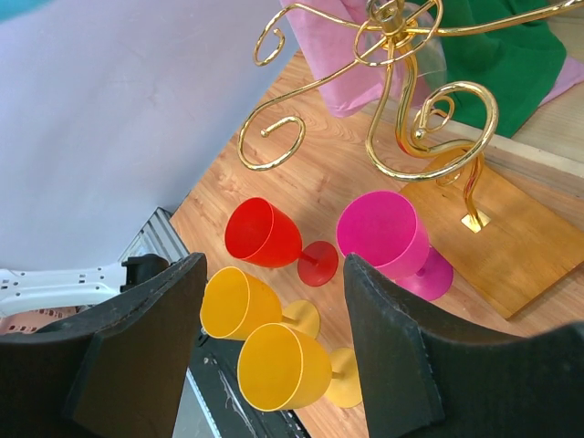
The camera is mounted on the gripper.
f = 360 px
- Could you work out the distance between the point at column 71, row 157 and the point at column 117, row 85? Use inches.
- That's roughly 7 in.
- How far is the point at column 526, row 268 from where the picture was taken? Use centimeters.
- About 39 cm from the camera.
